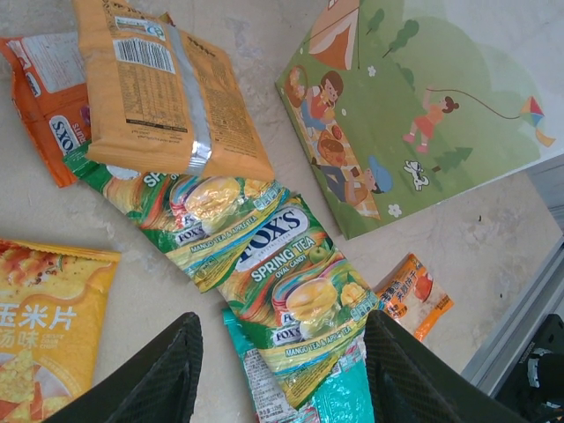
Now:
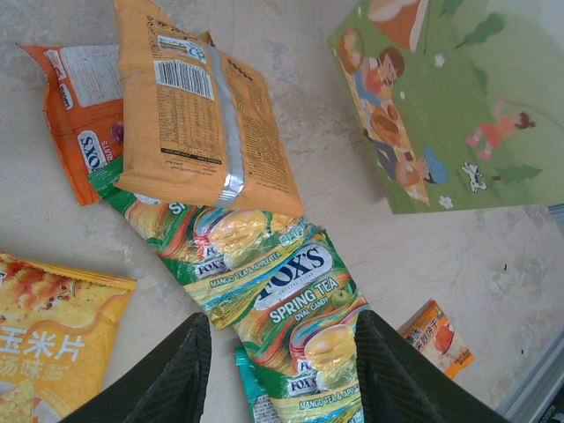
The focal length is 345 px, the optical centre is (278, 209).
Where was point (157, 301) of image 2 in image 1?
[143, 272]
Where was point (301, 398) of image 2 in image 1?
[287, 347]
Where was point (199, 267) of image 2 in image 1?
[179, 235]
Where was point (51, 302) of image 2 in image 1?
[40, 277]
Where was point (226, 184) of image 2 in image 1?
[194, 151]
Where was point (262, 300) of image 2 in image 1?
[243, 262]
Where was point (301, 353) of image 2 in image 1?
[284, 306]
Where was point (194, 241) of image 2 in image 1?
[171, 210]
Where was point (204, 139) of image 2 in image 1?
[168, 110]
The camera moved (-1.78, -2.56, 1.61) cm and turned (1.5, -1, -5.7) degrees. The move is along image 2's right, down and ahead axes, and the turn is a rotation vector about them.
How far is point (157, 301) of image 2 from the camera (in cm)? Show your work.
Match in image 1: (143, 272)
Lens distortion: small
Without the rotation = (143, 272) rotated by (-1.5, 1, 5.7) degrees = (143, 267)
Shift in y = 267 - 301 = -34 px
Pixels from centre = 267 - 209 = 58 px
Depth = (focal length · move down - pixels from centre · move ahead) / shift = (345 · (-2.56) - 58 · 1.61) / (-34) = (-883.2 - 93.38) / (-34) = -976.58 / (-34) = 28.7 cm
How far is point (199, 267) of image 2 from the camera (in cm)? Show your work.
Match in image 1: (179, 235)
Lens distortion: small
Without the rotation = (179, 235) rotated by (-1.5, 1, 5.7) degrees = (183, 234)
Shift in y = 234 - 267 = -33 px
Pixels from centre = 234 - 209 = 25 px
Depth = (focal length · move down - pixels from centre · move ahead) / shift = (345 · (-2.56) - 25 · 1.61) / (-33) = (-883.2 - 40.25) / (-33) = -923.45 / (-33) = 28.0 cm
